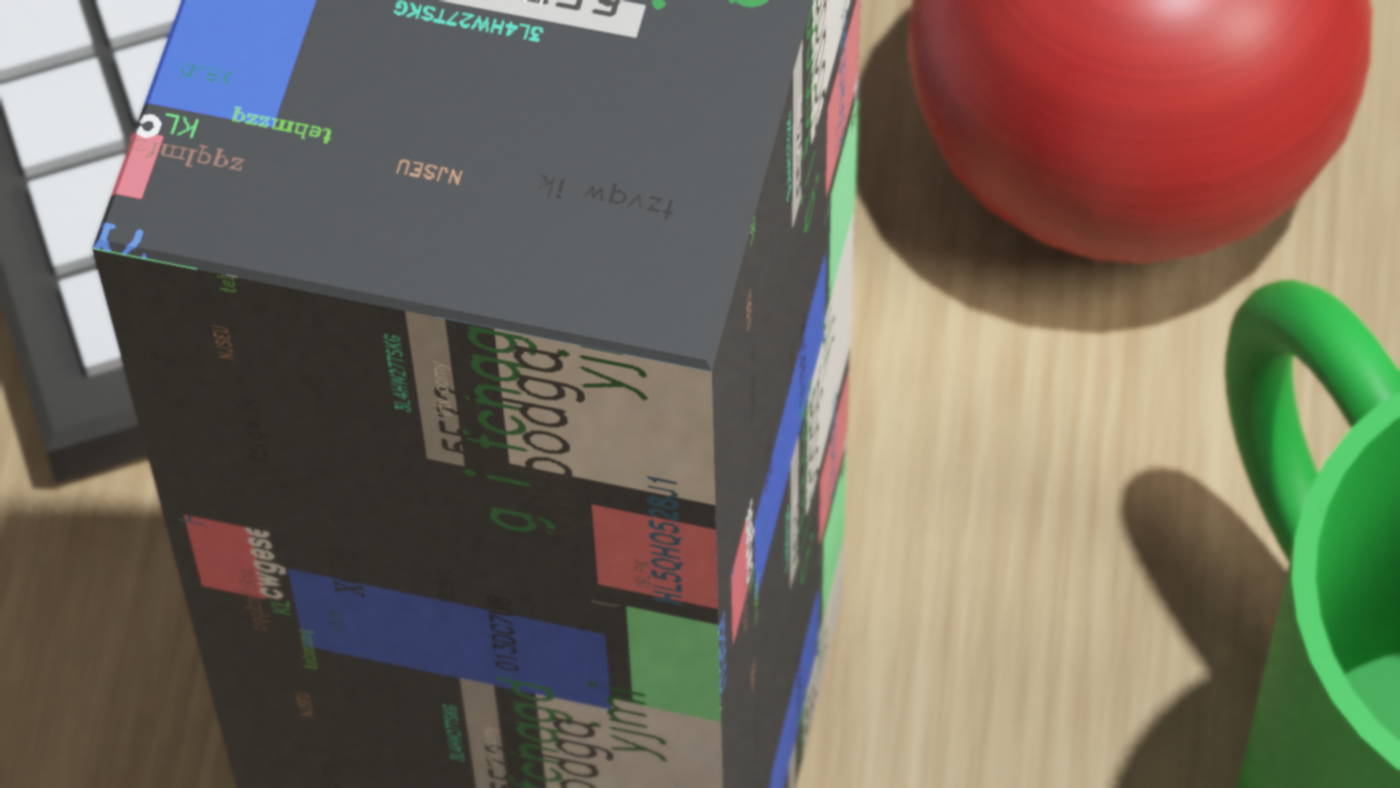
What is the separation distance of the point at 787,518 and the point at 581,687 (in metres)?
0.043

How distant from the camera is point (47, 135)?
2.187ft

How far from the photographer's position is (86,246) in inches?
25.84

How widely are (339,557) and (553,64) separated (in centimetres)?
7.3

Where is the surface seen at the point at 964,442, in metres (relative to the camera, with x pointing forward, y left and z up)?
(0.656, -0.041, -0.007)

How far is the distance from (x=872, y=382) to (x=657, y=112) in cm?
21.5

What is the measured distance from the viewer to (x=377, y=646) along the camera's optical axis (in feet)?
1.688

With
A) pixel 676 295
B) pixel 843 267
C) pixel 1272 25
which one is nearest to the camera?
pixel 676 295

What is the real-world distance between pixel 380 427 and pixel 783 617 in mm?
108

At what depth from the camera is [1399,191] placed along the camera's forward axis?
0.678 metres

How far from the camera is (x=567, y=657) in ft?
1.655

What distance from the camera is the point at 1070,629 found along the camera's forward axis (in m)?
0.640

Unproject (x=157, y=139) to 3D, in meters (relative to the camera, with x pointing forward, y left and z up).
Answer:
(0.450, 0.057, 0.027)

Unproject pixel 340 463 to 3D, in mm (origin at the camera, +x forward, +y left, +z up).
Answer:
(474, 40, -8)

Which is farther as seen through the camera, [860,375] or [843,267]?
[860,375]

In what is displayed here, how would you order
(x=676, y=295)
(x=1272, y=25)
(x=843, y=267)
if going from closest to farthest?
(x=676, y=295) < (x=843, y=267) < (x=1272, y=25)

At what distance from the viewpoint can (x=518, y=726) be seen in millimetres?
525

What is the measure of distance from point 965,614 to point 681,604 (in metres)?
0.163

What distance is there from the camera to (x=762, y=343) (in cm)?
47.5

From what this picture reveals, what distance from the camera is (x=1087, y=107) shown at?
2.045 ft

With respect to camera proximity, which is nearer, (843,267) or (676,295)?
(676,295)

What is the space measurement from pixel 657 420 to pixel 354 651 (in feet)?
0.275

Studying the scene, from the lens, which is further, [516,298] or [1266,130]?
[1266,130]
